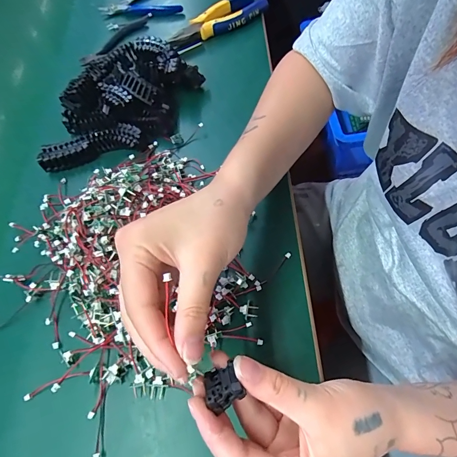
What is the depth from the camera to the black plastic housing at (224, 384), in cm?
19.5
